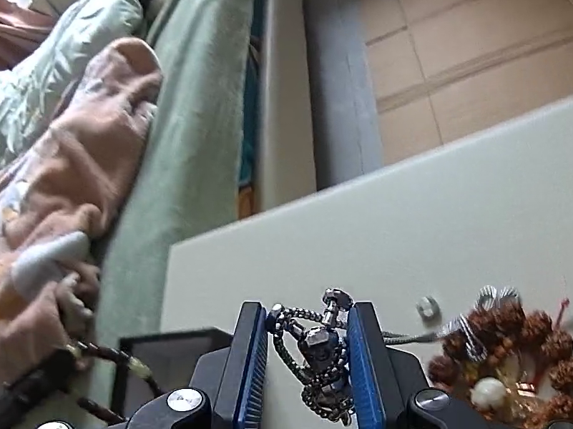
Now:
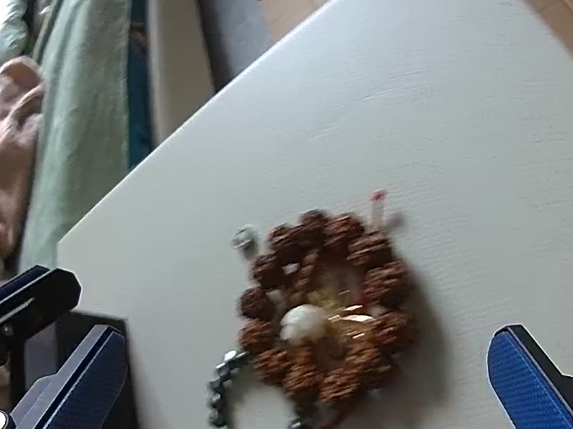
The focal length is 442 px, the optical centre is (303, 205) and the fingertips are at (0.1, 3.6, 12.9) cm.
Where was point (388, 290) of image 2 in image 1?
[570, 380]
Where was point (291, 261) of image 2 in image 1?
[491, 341]
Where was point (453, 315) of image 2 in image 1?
out of view
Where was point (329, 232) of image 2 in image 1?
[528, 325]
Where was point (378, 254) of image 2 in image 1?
[565, 351]
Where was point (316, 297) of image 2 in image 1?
[499, 373]
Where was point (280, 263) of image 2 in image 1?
[475, 340]
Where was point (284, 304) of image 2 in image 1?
[465, 374]
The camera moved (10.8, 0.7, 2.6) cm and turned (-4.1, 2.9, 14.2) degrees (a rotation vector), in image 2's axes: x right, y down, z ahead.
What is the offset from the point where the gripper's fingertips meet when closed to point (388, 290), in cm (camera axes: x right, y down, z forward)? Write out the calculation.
Match in image 1: (570, 380)
Lens distortion: too large to triangulate
Depth by eye ≈ 16.7 cm
Right of the camera = (x - centre x) · depth / focal length = (388 - 303) · 16.7 / 442 = 3.2 cm
Down from the camera = (y - centre y) · depth / focal length = (290 - 205) · 16.7 / 442 = 3.2 cm
From the fingertips = (right, down, depth) - fingertips = (3.2, 3.2, 16.7) - (0.1, 3.6, 12.9) = (3.1, -0.4, 3.8) cm
Between the fingers? no
